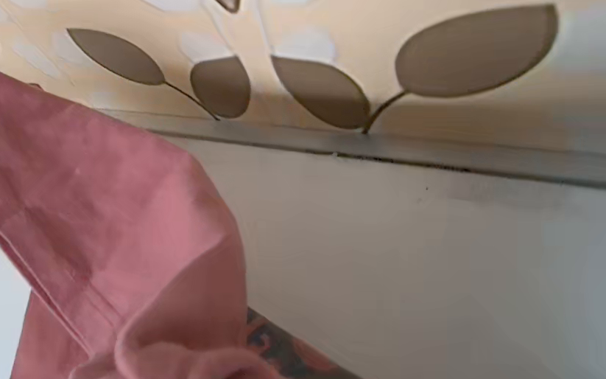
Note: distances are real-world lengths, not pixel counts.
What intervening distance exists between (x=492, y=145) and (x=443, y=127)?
3.7 cm

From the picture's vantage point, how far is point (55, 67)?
1.806 feet

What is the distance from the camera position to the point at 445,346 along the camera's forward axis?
366 millimetres

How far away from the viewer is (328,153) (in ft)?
1.530

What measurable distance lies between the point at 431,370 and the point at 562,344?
0.075 meters

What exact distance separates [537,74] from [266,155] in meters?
0.219

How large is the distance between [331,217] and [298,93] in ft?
0.363

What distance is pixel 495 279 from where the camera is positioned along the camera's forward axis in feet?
1.247

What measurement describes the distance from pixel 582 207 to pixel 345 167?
15.9cm

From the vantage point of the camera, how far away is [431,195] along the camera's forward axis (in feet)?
1.375

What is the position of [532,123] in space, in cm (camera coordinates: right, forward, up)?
(16.1, 41.2, 4.9)

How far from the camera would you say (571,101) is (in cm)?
38.4

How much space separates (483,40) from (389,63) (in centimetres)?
6.4

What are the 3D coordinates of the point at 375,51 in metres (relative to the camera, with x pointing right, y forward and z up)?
(0.052, 0.391, 0.099)

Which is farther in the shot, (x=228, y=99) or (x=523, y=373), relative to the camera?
(x=228, y=99)

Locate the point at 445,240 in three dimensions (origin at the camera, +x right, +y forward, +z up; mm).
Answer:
(97, 399, -31)

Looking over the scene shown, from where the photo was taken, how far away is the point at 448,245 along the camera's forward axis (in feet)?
1.305

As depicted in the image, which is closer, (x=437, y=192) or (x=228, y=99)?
(x=437, y=192)

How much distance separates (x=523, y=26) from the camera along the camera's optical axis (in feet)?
1.120

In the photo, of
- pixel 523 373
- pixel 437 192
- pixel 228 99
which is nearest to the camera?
pixel 523 373

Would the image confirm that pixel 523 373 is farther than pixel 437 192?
No

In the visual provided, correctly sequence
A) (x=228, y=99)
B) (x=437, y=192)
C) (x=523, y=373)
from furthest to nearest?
(x=228, y=99)
(x=437, y=192)
(x=523, y=373)

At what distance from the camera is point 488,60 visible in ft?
1.218
